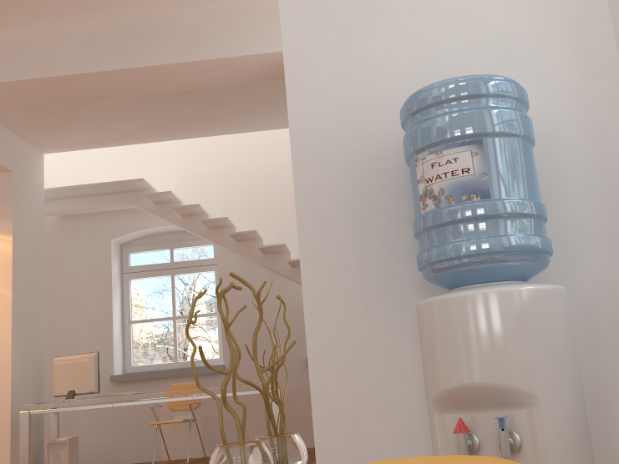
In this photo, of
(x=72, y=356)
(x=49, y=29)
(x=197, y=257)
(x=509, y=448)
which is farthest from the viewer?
(x=197, y=257)

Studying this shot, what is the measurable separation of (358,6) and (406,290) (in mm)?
1001

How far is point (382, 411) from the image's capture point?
228 centimetres

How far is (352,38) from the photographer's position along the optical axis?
252 centimetres

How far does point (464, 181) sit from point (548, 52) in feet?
2.56

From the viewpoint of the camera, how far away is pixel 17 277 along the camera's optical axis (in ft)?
23.8

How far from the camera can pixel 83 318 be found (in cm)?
899

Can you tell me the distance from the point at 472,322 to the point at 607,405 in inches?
26.3

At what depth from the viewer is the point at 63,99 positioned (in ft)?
18.8

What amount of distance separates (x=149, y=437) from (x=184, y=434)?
0.41 m

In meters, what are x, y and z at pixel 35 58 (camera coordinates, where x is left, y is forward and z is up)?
(1.97, 5.34, 1.25)

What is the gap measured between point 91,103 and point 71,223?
9.15 ft

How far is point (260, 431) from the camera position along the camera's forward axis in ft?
28.1

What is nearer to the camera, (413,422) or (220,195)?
(413,422)

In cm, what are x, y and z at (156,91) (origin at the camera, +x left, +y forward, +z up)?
(118, 570, 108)

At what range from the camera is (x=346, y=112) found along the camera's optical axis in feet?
8.12

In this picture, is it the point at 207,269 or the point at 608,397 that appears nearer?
the point at 608,397

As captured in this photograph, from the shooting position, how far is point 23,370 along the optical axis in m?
7.24

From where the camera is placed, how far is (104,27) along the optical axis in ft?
17.5

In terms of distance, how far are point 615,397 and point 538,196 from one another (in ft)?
2.27

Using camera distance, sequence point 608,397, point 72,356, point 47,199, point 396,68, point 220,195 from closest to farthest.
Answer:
point 608,397, point 396,68, point 72,356, point 47,199, point 220,195

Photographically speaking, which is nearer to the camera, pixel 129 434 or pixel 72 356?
pixel 72 356

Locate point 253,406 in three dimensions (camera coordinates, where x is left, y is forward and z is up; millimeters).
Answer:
(642, 8623, -2001)
